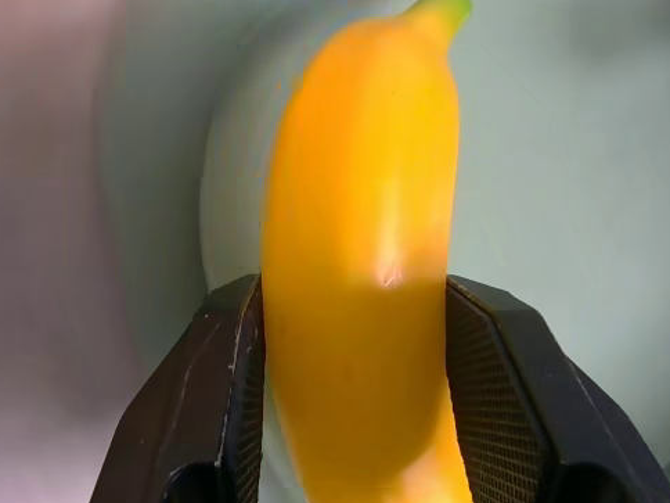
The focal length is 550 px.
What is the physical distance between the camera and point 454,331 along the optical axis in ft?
0.30

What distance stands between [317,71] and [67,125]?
0.06m

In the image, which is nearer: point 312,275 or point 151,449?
point 151,449

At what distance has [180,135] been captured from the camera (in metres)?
0.12

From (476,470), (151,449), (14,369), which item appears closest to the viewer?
(151,449)

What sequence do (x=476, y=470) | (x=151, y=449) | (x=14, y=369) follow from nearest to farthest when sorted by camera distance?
(x=151, y=449) < (x=476, y=470) < (x=14, y=369)

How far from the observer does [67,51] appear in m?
0.12

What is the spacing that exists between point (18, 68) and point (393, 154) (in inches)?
3.33

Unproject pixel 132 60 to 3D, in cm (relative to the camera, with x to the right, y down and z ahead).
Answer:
(-4.7, -4.4, 12.3)

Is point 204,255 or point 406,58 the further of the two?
point 204,255

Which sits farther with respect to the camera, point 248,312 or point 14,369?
point 14,369

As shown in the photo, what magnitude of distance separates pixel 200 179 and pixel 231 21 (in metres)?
0.04

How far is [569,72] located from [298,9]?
11.0cm

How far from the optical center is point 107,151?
11.8 centimetres

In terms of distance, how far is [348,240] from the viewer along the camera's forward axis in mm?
88

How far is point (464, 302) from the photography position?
88 mm

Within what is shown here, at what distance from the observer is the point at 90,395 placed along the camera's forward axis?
0.11 metres

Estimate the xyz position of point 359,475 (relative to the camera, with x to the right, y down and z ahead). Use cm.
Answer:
(0.4, 3.7, 9.1)

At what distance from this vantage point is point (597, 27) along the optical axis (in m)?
0.21

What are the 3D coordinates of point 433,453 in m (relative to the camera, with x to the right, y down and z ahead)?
(0.017, 0.035, 0.094)

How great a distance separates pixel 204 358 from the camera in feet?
0.24

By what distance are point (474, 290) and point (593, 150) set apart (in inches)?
5.48

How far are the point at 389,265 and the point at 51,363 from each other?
0.245 feet
